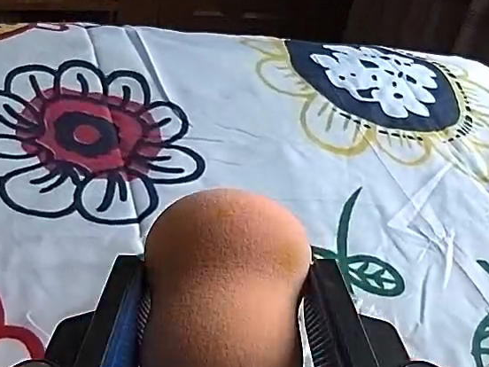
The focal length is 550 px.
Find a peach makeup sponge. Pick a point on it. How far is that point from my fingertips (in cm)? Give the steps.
Where the fingertips would meet: at (222, 271), depth ≈ 13.1 cm
Peach makeup sponge: at (223, 254), depth ≈ 10.0 cm
Ahead = object depth − fingertip depth = 10.0 − 13.1 = -3.1 cm
Right of the fingertips ≈ 0.0 cm
Down from the fingertips ≈ -1.1 cm
Distance = √(ahead² + right² + down²) = √((-3.1)² + 0.0² + (-1.1)²) = 3.3 cm
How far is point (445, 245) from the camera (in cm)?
31.2
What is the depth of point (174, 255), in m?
0.104
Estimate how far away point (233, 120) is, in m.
0.373
